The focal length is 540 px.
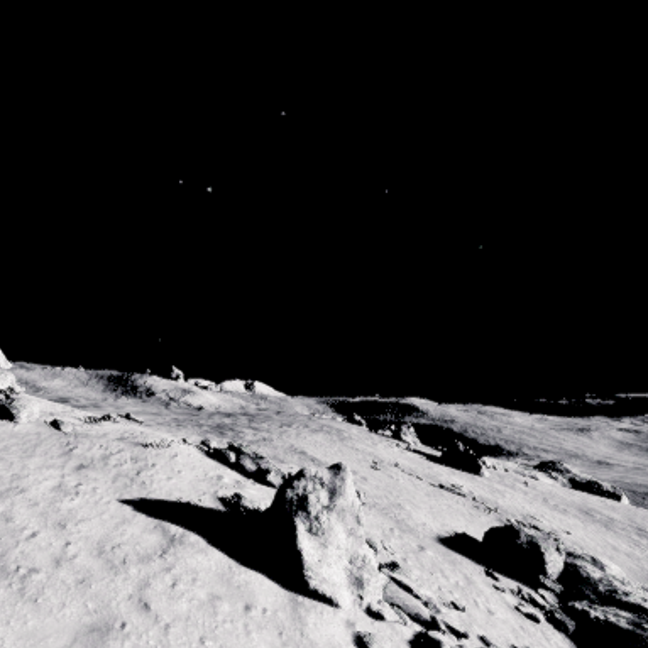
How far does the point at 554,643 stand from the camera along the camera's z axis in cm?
1797

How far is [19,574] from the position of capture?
9153 millimetres

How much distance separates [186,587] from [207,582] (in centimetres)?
65

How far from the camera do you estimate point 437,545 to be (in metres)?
23.5

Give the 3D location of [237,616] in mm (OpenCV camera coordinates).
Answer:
(-1799, 6043, 10617)

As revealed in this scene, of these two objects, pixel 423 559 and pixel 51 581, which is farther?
pixel 423 559

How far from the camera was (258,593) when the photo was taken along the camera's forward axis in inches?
469

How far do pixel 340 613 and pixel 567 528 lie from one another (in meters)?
33.6

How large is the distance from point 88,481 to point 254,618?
6214 mm

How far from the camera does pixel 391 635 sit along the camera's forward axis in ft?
42.6

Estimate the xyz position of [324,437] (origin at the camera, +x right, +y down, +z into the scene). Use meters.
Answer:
(-0.30, 10.44, 48.51)

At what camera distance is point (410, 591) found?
50.0 ft

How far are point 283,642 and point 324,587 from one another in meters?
2.58

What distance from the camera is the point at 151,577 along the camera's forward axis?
10.6 metres

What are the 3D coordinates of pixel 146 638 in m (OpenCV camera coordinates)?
(-3.08, 5.48, 8.72)

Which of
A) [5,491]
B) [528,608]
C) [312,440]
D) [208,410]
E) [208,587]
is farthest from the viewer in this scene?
[208,410]

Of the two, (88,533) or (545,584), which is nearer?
(88,533)

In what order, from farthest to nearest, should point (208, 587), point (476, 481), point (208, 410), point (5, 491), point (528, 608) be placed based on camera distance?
1. point (208, 410)
2. point (476, 481)
3. point (528, 608)
4. point (5, 491)
5. point (208, 587)

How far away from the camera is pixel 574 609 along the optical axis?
21.2 meters

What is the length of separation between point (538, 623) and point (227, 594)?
1297 centimetres

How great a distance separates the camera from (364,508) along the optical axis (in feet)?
79.1

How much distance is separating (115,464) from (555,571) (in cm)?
1942
